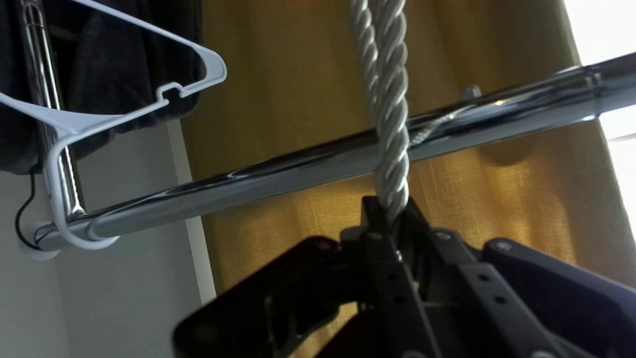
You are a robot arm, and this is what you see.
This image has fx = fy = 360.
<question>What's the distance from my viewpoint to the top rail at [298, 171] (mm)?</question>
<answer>212 mm.</answer>
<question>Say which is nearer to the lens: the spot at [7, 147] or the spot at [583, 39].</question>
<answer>The spot at [7, 147].</answer>
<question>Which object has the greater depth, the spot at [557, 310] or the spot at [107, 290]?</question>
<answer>The spot at [107, 290].</answer>
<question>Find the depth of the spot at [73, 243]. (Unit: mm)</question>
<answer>295 mm.</answer>
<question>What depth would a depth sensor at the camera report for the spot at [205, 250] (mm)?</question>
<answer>976 mm.</answer>
